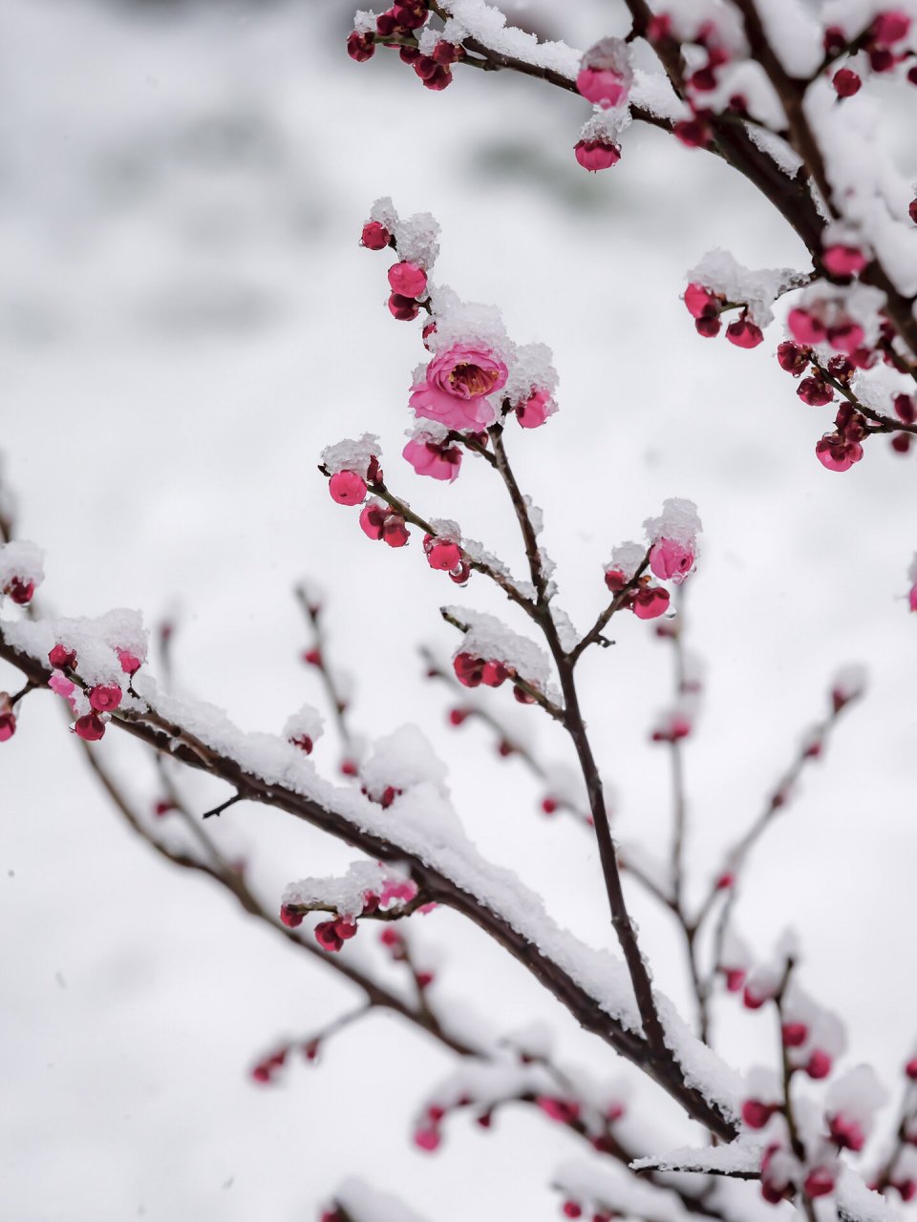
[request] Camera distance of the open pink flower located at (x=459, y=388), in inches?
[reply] Approximately 10.3 inches
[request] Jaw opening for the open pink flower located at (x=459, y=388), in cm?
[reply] Approximately 2.2 centimetres
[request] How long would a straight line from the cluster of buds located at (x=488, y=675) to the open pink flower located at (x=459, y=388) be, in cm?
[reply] Approximately 7.4 centimetres
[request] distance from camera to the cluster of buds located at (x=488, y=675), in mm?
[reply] Approximately 288 millimetres
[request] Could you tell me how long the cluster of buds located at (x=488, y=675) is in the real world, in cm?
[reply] Approximately 2.3 centimetres
